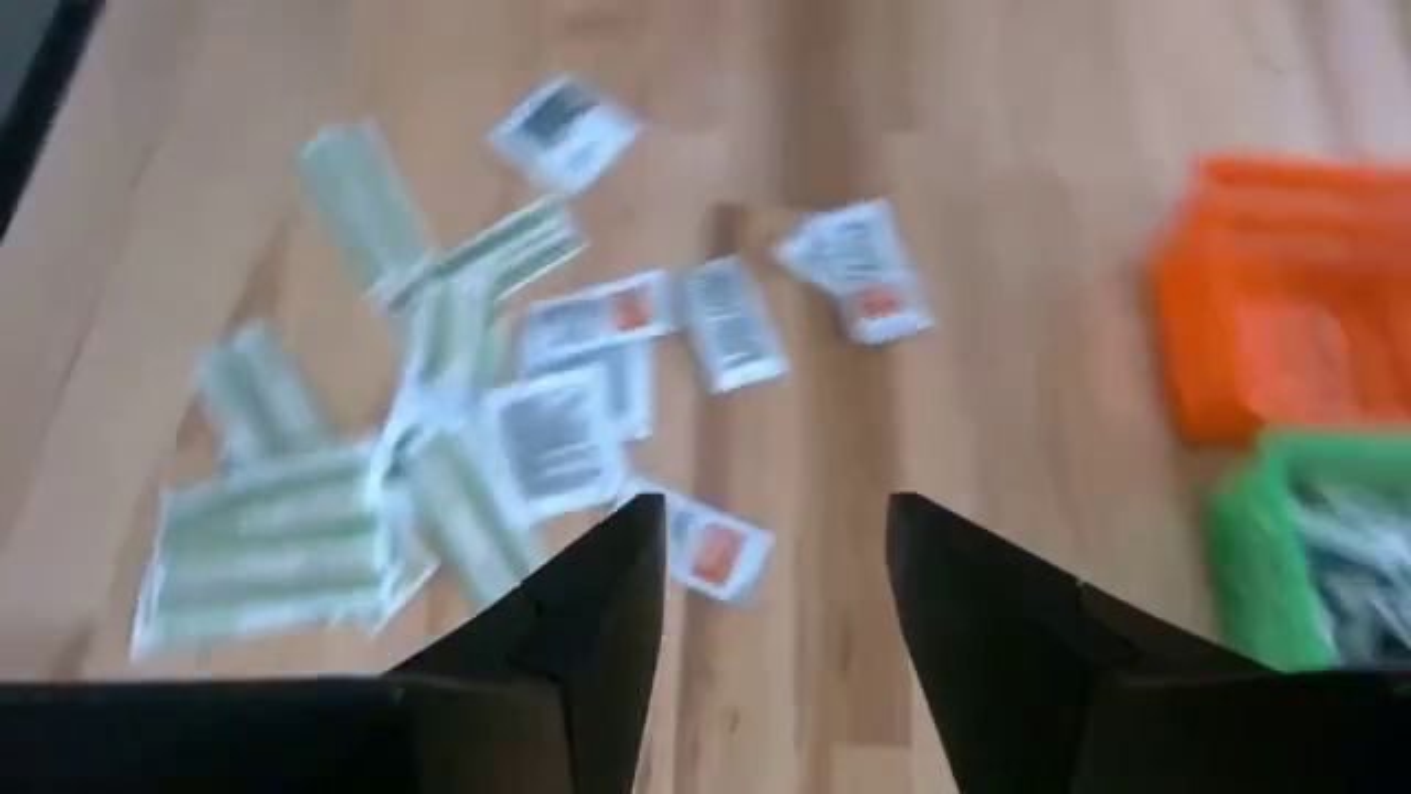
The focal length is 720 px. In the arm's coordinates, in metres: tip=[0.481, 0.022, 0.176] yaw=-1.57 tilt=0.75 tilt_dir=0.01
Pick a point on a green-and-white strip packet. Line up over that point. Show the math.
Green-and-white strip packet: pixel (272, 422)
Where the gripper would land: (749, 622)
Error right in the image ≈ -0.195 m
Error up in the image ≈ 0.076 m
Image right, in the arm's axes = (cos(yaw), sin(yaw)) = (cos(-1.57), sin(-1.57)) = (0.001, -1.000)
Image up, in the arm's axes = (-sin(yaw), cos(yaw)) = (1.000, 0.001)
Move = error right × image right + error up × image up = -0.195 × (0.001, -1.000) + 0.076 × (1.000, 0.001) = (0.076, 0.195) m
Goal = tip + move = (0.481, 0.022) + (0.076, 0.195) = (0.557, 0.217) m
Distance to move = √(0.076² + 0.195²) = 0.209 m
Lined up before moving (within 0.02 m)? 0.209 ≥ 0.02, so no
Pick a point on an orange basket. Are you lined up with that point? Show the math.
Orange basket: pixel (1286, 252)
Where the gripper would land: (749, 622)
Error right in the image ≈ 0.246 m
Error up in the image ≈ 0.160 m
Image right, in the arm's axes = (cos(yaw), sin(yaw)) = (cos(-1.57), sin(-1.57)) = (0.001, -1.000)
Image up, in the arm's axes = (-sin(yaw), cos(yaw)) = (1.000, 0.001)
Move = error right × image right + error up × image up = 0.246 × (0.001, -1.000) + 0.160 × (1.000, 0.001) = (0.160, -0.246) m
Goal = tip + move = (0.481, 0.022) + (0.160, -0.246) = (0.641, -0.224) m
Distance to move = √(0.160² + (-0.246)²) = 0.293 m
Lined up (within 0.02 m)? 0.293 ≥ 0.02, so no
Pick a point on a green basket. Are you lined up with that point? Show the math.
Green basket: pixel (1271, 609)
Where the gripper would land: (749, 622)
Error right in the image ≈ 0.181 m
Error up in the image ≈ 0.002 m
Image right, in the arm's axes = (cos(yaw), sin(yaw)) = (cos(-1.57), sin(-1.57)) = (0.001, -1.000)
Image up, in the arm's axes = (-sin(yaw), cos(yaw)) = (1.000, 0.001)
Move = error right × image right + error up × image up = 0.181 × (0.001, -1.000) + 0.002 × (1.000, 0.001) = (0.002, -0.181) m
Goal = tip + move = (0.481, 0.022) + (0.002, -0.181) = (0.483, -0.159) m
Distance to move = √(0.002² + (-0.181)²) = 0.181 m
Lined up (within 0.02 m)? 0.181 ≥ 0.02, so no
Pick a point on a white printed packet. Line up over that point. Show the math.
White printed packet: pixel (565, 133)
Where the gripper would land: (749, 622)
Error right in the image ≈ -0.087 m
Error up in the image ≈ 0.225 m
Image right, in the arm's axes = (cos(yaw), sin(yaw)) = (cos(-1.57), sin(-1.57)) = (0.001, -1.000)
Image up, in the arm's axes = (-sin(yaw), cos(yaw)) = (1.000, 0.001)
Move = error right × image right + error up × image up = -0.087 × (0.001, -1.000) + 0.225 × (1.000, 0.001) = (0.225, 0.087) m
Goal = tip + move = (0.481, 0.022) + (0.225, 0.087) = (0.706, 0.109) m
Distance to move = √(0.225² + 0.087²) = 0.241 m
Lined up before moving (within 0.02 m)? 0.241 ≥ 0.02, so no
